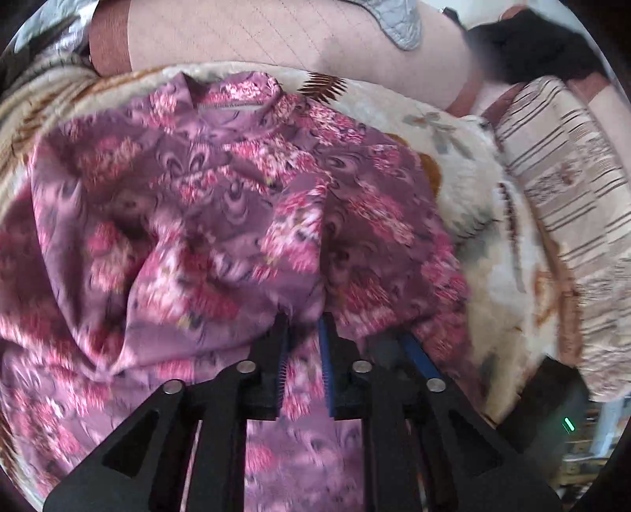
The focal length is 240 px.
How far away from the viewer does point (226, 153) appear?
0.583 feet

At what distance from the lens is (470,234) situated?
245 millimetres

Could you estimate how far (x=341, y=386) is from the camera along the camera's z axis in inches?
2.85

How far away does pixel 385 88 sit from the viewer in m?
0.325

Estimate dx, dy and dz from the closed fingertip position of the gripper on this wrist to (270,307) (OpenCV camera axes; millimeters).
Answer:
(-18, -9, -3)

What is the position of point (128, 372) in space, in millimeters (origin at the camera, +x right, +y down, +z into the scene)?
(-106, 69, 105)

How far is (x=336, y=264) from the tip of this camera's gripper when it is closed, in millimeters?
52

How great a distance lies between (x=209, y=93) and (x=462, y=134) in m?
0.431

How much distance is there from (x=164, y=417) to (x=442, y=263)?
0.217 metres

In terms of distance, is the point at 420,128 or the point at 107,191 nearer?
the point at 107,191

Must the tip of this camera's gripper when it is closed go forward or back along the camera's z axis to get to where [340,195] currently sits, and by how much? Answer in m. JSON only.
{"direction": "forward", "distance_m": 0.049}

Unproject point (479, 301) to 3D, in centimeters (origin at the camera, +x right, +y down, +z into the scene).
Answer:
(19.3, 4.7, 21.3)

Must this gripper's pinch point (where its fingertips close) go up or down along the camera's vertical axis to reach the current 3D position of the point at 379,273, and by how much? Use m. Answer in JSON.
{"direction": "up", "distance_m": 0.024}

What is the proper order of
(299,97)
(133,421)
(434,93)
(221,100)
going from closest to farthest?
1. (133,421)
2. (221,100)
3. (299,97)
4. (434,93)

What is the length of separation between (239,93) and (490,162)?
1.502ft

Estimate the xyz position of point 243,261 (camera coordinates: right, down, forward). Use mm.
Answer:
(-36, 2, 142)

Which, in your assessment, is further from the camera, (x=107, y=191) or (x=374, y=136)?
(x=374, y=136)

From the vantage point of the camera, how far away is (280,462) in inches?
4.50

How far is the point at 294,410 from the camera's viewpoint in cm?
12.8

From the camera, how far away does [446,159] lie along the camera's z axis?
28.3cm

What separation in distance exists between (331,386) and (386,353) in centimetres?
8.8

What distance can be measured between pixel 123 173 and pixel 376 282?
21.6cm

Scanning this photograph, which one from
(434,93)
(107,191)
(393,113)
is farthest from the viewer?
(434,93)

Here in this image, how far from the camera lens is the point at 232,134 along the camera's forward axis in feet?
0.594

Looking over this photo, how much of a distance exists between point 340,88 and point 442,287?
11.33 inches

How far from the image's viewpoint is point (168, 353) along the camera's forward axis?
0.110 m

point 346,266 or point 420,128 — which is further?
point 420,128
